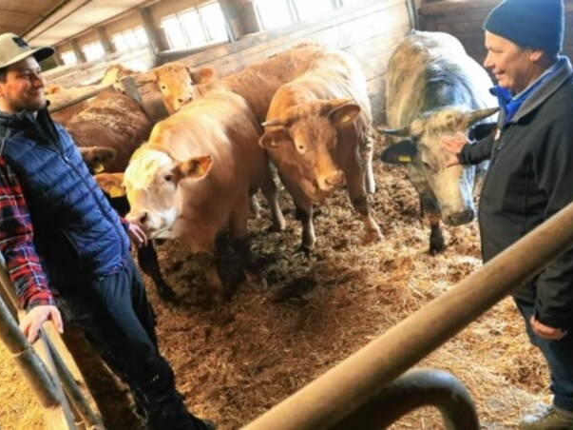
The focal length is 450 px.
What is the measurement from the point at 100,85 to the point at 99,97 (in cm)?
260

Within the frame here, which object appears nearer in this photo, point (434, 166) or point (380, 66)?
point (434, 166)

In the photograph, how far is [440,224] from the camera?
4.34m

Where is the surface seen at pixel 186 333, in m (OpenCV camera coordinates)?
(-0.88, 1.05, 3.99)

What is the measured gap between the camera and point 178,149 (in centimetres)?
386

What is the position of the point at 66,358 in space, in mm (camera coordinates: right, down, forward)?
(-1271, 825, 2618)

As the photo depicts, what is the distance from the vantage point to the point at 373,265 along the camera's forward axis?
423 centimetres

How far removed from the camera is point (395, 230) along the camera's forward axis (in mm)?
4754

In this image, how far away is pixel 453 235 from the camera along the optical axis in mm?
4336

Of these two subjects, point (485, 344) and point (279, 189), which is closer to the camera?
point (485, 344)

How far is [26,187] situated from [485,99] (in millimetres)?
4002

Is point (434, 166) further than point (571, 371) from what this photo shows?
Yes

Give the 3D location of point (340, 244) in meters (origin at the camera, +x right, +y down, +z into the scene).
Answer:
(0.58, 0.32, 4.73)

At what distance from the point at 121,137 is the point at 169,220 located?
2.24m

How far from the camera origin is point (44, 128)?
2.16 m

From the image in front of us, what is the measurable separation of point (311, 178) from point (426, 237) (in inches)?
51.7

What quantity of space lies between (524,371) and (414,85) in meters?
2.93

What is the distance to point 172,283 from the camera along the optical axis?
4.87 meters

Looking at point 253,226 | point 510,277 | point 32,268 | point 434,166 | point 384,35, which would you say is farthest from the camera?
point 384,35

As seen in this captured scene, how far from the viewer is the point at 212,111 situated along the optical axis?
4602 mm

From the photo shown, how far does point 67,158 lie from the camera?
2.29m

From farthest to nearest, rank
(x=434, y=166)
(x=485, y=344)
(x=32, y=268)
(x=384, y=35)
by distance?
(x=384, y=35) > (x=434, y=166) > (x=485, y=344) > (x=32, y=268)

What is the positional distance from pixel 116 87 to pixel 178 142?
3244 millimetres
